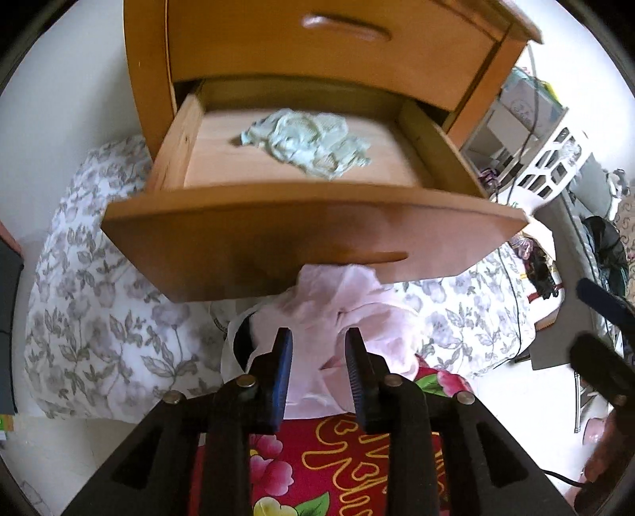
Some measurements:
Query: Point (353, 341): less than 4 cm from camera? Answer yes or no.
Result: No
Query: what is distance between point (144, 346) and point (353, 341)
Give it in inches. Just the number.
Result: 14.0
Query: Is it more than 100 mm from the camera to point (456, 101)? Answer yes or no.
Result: Yes
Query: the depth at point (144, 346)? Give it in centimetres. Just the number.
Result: 30.1
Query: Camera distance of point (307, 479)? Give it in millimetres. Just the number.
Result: 140
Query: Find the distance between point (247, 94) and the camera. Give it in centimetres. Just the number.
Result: 30.3
